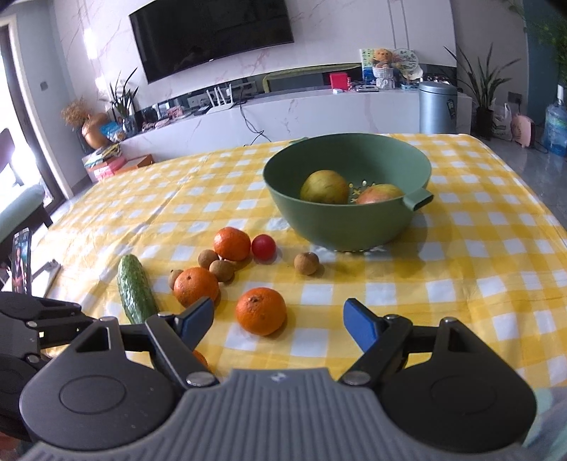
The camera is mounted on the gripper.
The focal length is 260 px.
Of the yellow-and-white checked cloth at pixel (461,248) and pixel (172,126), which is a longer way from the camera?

Pixel (172,126).

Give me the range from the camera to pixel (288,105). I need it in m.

1.590 m.

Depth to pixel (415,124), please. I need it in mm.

1474 mm.

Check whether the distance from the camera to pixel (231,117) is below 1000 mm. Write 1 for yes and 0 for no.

0

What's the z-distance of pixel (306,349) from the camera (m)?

0.211 m.

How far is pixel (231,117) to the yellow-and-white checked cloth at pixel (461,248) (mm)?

1750 mm.

